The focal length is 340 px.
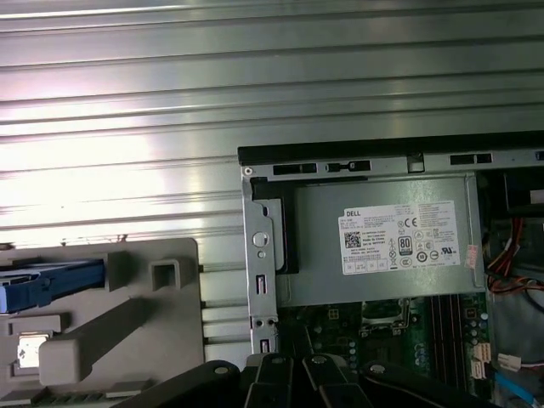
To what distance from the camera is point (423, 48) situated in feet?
1.268

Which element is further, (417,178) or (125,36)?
(125,36)

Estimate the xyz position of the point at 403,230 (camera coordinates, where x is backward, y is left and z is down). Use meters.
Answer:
(-0.218, -0.085, 0.014)

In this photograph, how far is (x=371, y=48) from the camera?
1.263ft

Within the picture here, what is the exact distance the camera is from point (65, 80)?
37.7cm

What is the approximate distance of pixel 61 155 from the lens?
1.226 ft

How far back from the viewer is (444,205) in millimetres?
219

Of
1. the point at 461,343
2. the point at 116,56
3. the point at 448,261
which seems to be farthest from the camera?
the point at 116,56

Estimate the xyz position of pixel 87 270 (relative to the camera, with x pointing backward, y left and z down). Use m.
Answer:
(-0.299, 0.166, 0.056)

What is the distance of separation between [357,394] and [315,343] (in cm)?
27.8

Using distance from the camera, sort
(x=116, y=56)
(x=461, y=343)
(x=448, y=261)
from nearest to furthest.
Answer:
(x=448, y=261)
(x=461, y=343)
(x=116, y=56)

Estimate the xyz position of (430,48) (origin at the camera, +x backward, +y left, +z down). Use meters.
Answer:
(-0.387, -0.184, -0.186)

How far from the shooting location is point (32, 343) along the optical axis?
0.343 m

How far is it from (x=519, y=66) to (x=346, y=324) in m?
0.358

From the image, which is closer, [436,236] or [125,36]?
[436,236]

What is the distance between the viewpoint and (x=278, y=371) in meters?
0.103

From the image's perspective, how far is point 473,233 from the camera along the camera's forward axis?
0.717 feet

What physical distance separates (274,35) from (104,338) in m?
0.353

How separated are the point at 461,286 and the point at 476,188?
0.215ft

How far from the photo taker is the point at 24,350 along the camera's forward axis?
344 mm

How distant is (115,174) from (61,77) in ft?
0.419

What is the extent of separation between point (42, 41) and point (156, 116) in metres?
0.157

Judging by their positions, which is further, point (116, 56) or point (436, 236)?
point (116, 56)
